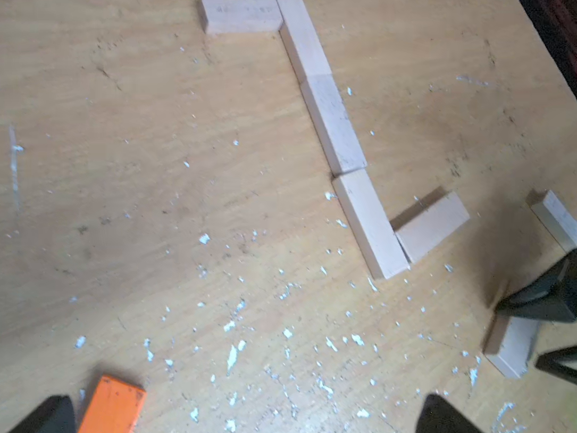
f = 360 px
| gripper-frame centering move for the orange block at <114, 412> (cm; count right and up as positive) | [-7.2, -10.5] |
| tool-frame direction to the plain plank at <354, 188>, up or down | down |
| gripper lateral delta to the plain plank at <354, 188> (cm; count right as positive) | 10.2 |
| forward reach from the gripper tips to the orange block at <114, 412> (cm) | 7.4 |
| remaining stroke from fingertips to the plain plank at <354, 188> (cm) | 22.4 |
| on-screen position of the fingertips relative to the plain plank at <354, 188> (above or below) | below |
